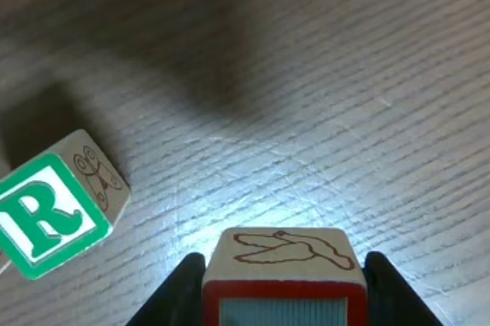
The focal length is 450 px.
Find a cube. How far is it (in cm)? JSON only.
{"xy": [286, 287], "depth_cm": 7.4}
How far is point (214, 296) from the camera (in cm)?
7.4
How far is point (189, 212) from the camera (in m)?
0.165
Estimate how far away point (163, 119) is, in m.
0.157
